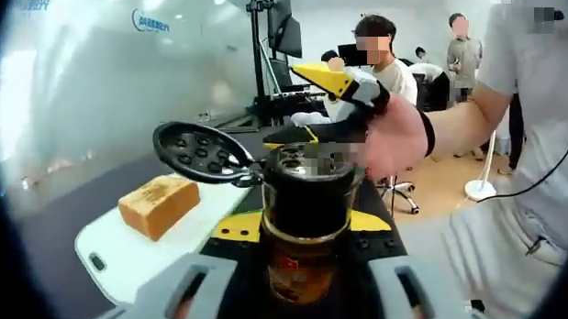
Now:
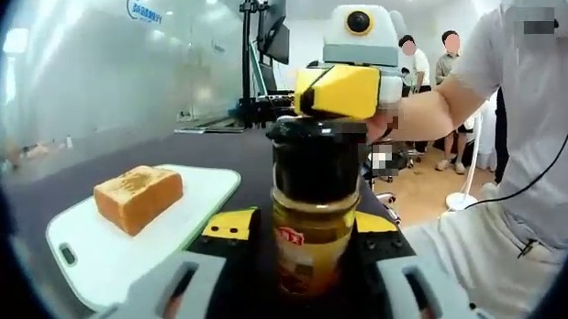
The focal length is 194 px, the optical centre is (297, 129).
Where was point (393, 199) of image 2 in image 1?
[412, 187]
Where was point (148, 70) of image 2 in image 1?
[161, 77]
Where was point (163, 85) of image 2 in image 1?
[178, 90]
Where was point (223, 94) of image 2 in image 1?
[239, 92]
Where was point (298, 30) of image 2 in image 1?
[309, 22]
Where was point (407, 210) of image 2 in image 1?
[426, 198]
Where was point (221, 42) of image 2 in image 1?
[232, 41]
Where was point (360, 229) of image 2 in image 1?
on the gripper
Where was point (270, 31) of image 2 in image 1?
[278, 29]
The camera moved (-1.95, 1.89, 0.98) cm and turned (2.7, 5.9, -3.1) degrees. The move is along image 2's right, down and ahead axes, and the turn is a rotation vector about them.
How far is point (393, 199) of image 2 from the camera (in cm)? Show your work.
In image 1: (412, 187)
Lens distortion: too large to triangulate
Estimated depth ≈ 152.7 cm
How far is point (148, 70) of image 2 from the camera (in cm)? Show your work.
In image 1: (161, 77)
Lens distortion: too large to triangulate
Estimated depth ≈ 61.6 cm
